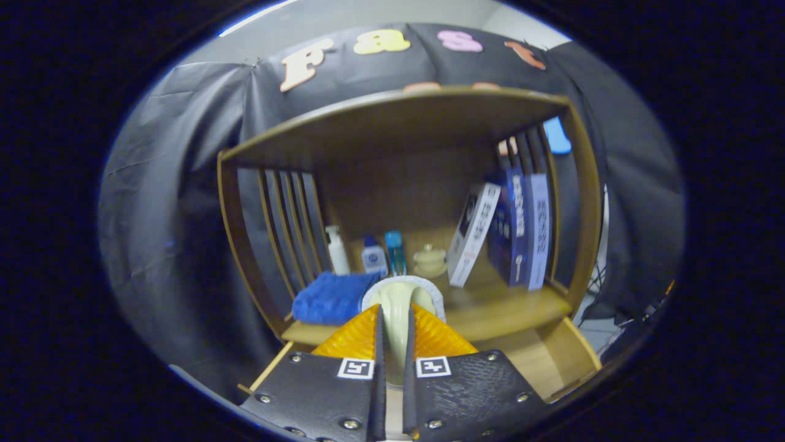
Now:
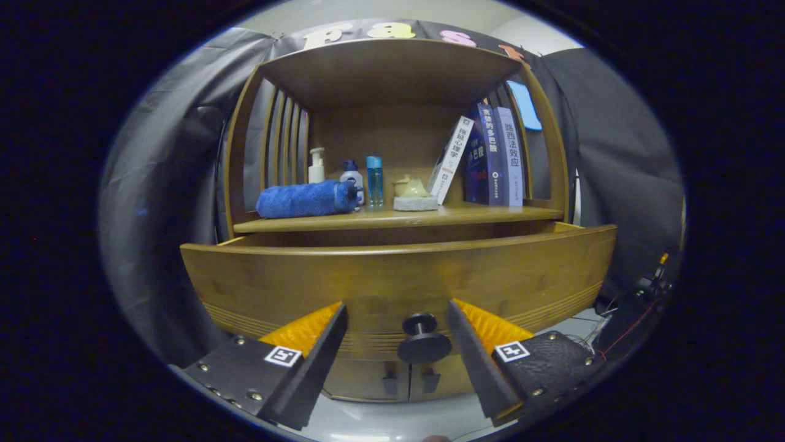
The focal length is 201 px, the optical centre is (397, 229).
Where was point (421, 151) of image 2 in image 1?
[441, 208]
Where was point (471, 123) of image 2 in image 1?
[497, 192]
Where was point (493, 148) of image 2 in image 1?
[520, 231]
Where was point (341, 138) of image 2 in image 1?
[355, 202]
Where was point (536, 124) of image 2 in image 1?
[565, 147]
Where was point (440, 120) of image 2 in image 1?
[459, 167]
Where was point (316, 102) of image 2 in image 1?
[318, 165]
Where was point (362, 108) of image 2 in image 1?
[371, 161]
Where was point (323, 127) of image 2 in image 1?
[333, 190]
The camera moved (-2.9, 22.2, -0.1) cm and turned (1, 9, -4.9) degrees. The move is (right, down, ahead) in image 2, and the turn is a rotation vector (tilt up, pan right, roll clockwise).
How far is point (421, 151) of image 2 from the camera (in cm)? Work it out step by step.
Same point in image 1: (441, 208)
Lens distortion: too large to triangulate
Estimated depth ≈ 56.0 cm
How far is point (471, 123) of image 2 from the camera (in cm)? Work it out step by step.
Same point in image 1: (497, 192)
Lens distortion: too large to triangulate
Estimated depth ≈ 38.5 cm
